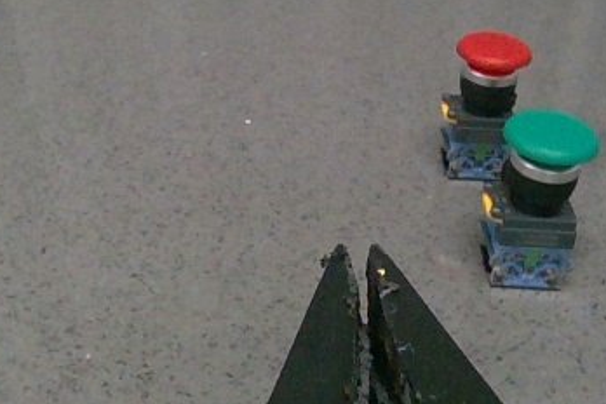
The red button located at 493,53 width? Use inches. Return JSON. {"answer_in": 1.4}
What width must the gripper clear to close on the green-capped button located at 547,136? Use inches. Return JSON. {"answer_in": 1.4}
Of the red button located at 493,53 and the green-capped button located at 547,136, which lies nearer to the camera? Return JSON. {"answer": "green-capped button"}
